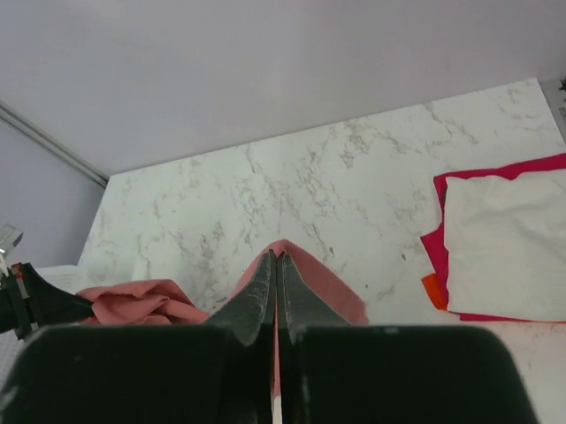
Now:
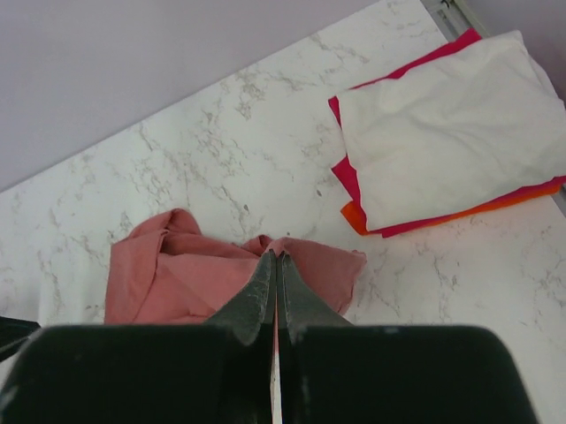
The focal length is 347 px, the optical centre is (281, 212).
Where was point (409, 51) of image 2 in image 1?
[521, 143]
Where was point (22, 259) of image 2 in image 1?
[123, 237]
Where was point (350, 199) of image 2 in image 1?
[433, 271]
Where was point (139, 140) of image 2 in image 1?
[244, 160]
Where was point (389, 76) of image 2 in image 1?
[501, 173]
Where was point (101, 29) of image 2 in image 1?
[244, 68]
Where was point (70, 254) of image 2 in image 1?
[165, 246]
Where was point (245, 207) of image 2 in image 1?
[330, 249]
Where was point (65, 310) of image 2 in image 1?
hidden
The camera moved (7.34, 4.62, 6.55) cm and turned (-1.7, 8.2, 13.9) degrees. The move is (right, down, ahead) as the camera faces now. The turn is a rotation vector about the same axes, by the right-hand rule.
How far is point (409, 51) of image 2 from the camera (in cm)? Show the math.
Match in image 1: (521, 143)
Lens distortion: small
Corrected for the turn = (521, 143) rotated by (1.7, -8.2, -13.9) degrees = (433, 92)
Shift in y = 92 − 51 = 41 px
Pixels from centre = 92 − 212 = -120 px
Depth = (focal length × move down − pixels from centre × move ahead) / shift = (347 × 4.62 − (-120) × 6.55) / 41 = (1603.14 − (-786)) / 41 = 2389.14 / 41 = 58.3 cm
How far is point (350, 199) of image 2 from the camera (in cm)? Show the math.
Match in image 1: (433, 271)
Lens distortion: small
Corrected for the turn = (433, 271) rotated by (1.7, -8.2, -13.9) degrees = (385, 227)
Shift in x = 385 − 350 = 35 px
Pixels from centre = 385 − 281 = 104 px
Depth = (focal length × move right − pixels from centre × move ahead) / shift = (347 × 7.34 − 104 × 6.55) / 35 = (2546.98 − 681.2) / 35 = 1865.78 / 35 = 53.3 cm
